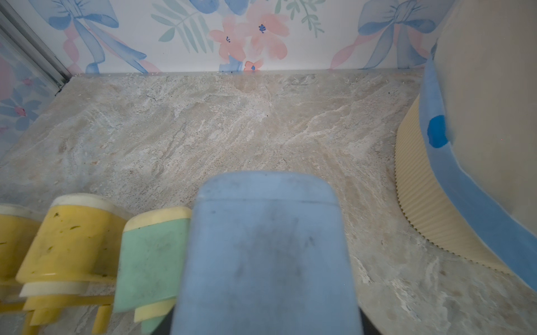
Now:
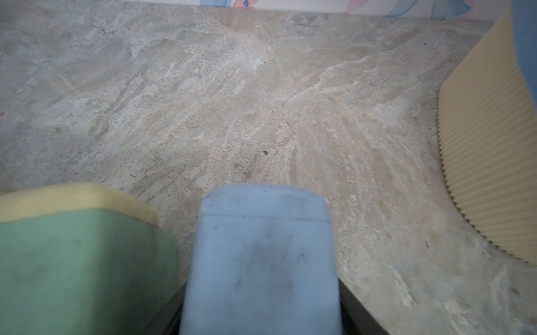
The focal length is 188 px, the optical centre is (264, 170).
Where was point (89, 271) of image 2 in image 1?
[185, 246]
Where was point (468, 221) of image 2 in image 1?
[412, 226]
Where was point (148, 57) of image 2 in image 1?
[186, 117]
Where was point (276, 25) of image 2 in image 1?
[276, 86]
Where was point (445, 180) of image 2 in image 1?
[398, 197]
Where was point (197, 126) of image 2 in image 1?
[222, 165]
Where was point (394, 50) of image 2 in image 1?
[364, 99]
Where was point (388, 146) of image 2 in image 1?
[356, 174]
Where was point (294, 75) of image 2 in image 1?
[289, 124]
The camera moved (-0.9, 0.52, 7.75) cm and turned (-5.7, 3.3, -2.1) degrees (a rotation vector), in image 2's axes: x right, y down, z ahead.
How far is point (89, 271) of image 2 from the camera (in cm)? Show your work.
In image 1: (185, 246)
Lens distortion: small, but non-square pixels can throw off triangulation
Depth by eye ≈ 6.4 cm
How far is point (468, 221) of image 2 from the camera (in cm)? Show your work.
In image 1: (412, 226)
Lens distortion: small
Without the rotation = (412, 226) rotated by (5.7, -3.3, 2.1) degrees = (390, 209)
Parallax in x = 390 − 468 = -78 px
Pixels from centre = 390 − 264 = 126 px
Depth = (focal length × move right − pixels from centre × move ahead) ÷ parallax = (188 × (-0.9) − 126 × 7.75) ÷ (-78) = (-169.2 − 976.5) ÷ (-78) = -1145.7 ÷ (-78) = 14.7 cm
